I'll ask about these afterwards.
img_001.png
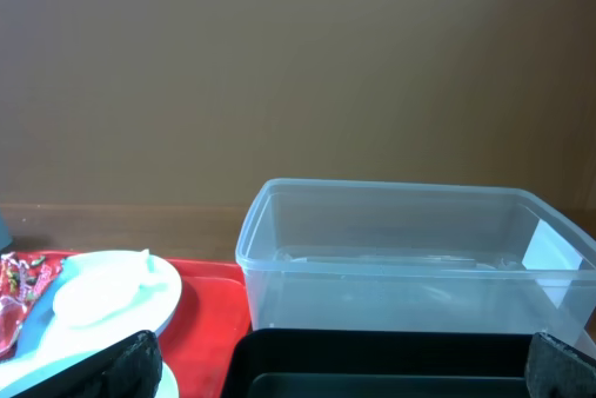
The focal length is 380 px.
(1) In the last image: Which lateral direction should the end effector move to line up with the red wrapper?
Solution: Left.
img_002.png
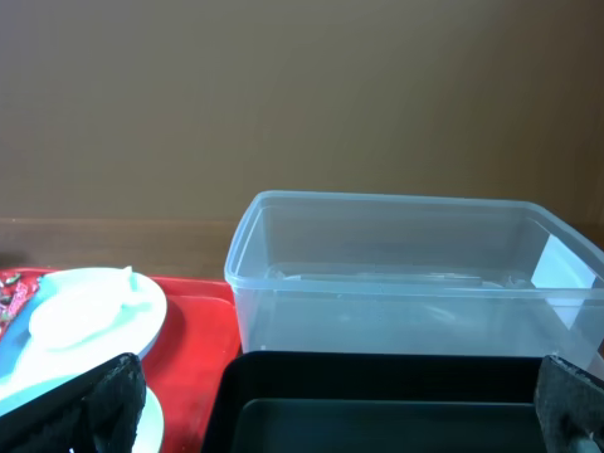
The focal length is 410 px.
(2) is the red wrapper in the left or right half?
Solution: Left.
